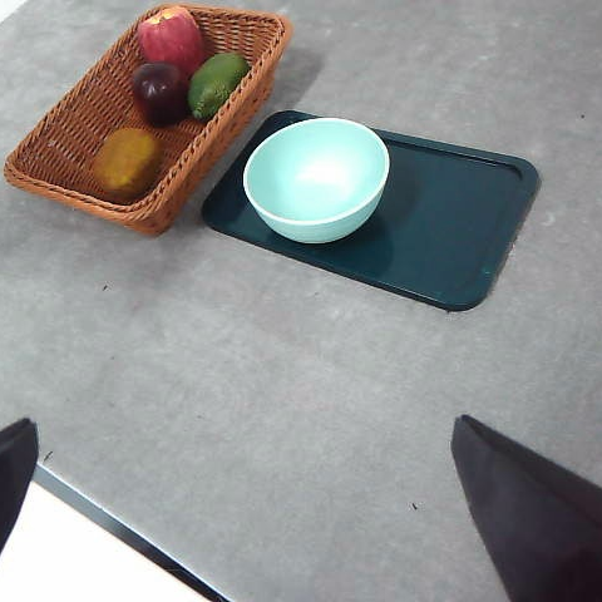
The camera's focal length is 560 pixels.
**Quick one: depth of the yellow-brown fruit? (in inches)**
20.9

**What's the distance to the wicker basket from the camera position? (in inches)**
23.6

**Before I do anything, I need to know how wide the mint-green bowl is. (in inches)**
4.7

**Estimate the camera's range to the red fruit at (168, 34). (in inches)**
23.3

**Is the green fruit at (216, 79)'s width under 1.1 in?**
no

